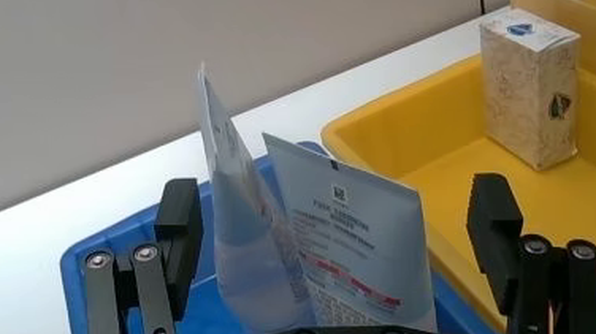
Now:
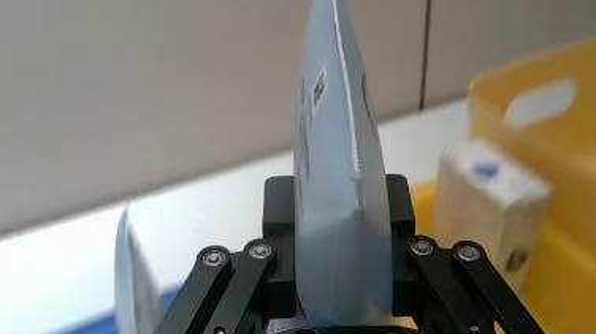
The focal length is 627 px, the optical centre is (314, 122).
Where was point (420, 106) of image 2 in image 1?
[482, 11]
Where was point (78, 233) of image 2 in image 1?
[184, 145]
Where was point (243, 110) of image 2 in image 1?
[311, 26]
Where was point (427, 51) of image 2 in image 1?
out of view
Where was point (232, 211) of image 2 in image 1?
[311, 114]
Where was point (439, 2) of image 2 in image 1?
out of view
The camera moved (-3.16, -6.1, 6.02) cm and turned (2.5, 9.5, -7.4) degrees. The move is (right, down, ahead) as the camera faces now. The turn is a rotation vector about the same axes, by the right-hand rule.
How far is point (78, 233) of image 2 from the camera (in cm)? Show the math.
Same point in image 1: (184, 145)
Lens distortion: small
Without the rotation = (184, 145) rotated by (-2.5, -9.5, 7.4) degrees = (67, 149)
Shift in y = 149 - 233 = -84 px
Pixels from centre = 149 - 122 = 27 px
Depth = (focal length * move down - pixels from centre * move ahead) / shift = (627 * (-6.1) - 27 * 6.02) / (-84) = (-3824.7 - 162.54) / (-84) = -3987.24 / (-84) = 47.5 cm
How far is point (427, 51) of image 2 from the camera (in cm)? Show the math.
Same point in image 1: out of view, so can't triangulate
Depth: about 62.5 cm
